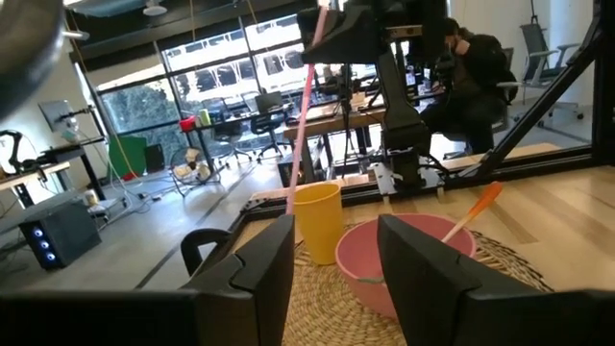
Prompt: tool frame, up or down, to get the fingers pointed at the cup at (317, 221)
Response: It's down in the gripper's frame.

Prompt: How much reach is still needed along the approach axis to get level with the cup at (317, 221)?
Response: 0.303 meters along the approach axis.

